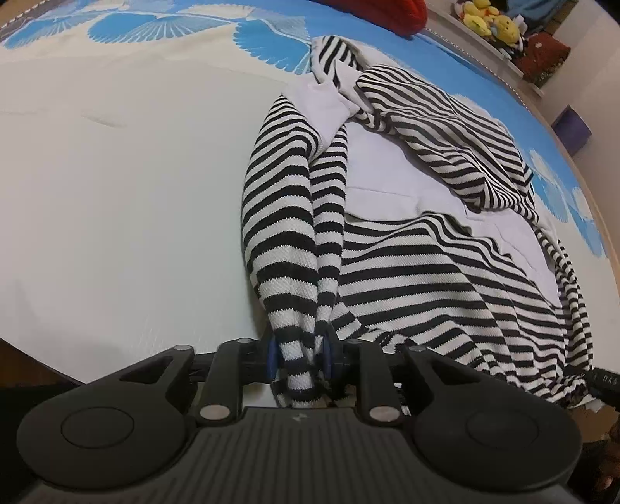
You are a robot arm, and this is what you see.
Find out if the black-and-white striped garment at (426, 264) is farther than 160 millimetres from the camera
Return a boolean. True
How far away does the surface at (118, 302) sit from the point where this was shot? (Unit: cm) The depth is 15.0 centimetres.
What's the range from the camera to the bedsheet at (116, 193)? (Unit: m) It's about 0.180 metres away.
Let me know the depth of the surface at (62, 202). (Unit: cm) Its depth is about 16.2 centimetres.
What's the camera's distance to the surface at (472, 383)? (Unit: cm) 6.5 centimetres from the camera.
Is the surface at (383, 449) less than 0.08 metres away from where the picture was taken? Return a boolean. True
